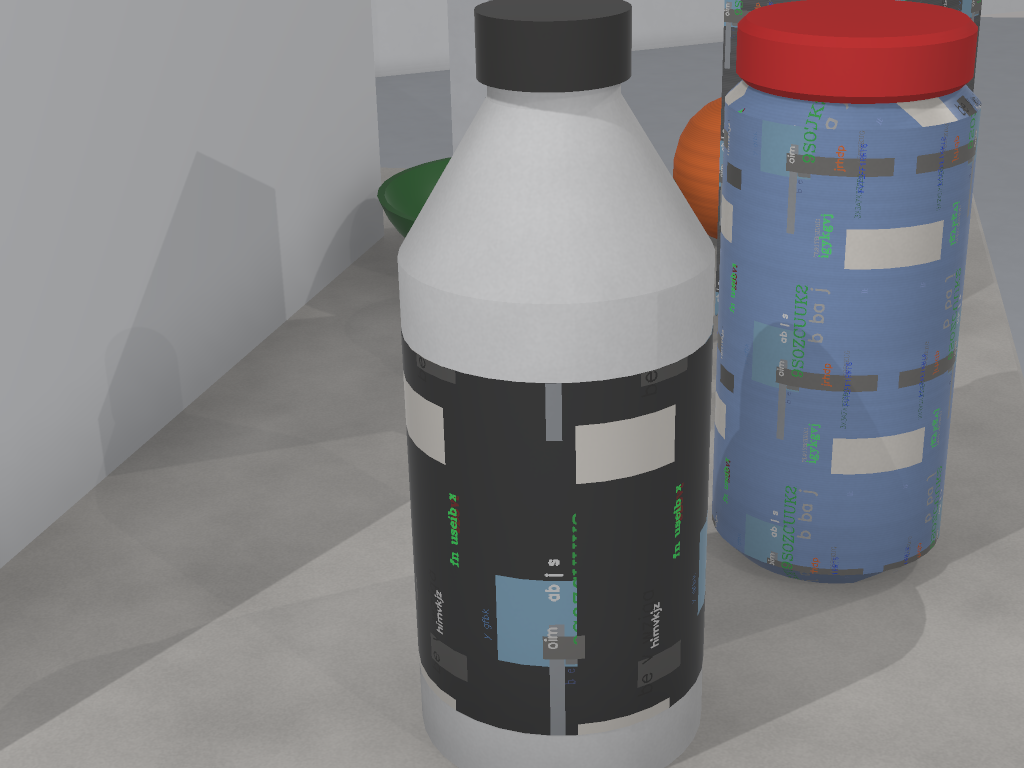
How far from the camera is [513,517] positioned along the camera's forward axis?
0.992ft

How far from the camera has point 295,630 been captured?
1.274ft

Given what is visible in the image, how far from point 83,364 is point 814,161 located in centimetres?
22.2

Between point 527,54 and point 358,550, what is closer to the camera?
point 527,54

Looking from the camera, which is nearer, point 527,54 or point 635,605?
point 527,54

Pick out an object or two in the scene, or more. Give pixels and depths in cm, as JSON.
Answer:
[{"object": "jar", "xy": [841, 282], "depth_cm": 36.5}]

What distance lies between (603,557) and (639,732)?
0.148ft

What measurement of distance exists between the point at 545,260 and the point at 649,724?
0.347ft

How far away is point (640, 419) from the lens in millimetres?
297

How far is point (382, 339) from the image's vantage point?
571mm

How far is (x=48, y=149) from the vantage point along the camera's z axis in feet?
1.395

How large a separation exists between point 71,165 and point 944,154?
0.238m

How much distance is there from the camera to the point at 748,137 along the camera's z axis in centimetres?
36.7

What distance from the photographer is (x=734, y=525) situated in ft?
1.337

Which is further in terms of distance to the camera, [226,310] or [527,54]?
[226,310]

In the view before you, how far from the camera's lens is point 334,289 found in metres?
0.623

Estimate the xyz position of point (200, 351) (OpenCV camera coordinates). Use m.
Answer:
(-0.106, -0.011, 0.524)

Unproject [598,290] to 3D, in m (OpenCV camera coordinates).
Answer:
(0.016, -0.017, 0.284)
